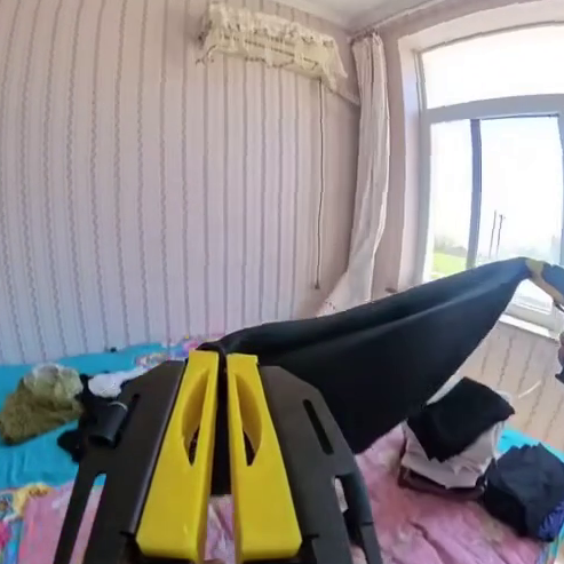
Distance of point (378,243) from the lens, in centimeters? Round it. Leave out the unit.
224

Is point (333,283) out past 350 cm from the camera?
No

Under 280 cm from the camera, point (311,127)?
Yes

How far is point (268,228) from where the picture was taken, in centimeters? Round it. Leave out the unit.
215

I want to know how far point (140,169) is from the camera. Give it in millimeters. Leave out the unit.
1663

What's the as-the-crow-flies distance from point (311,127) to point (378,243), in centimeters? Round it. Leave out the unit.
93

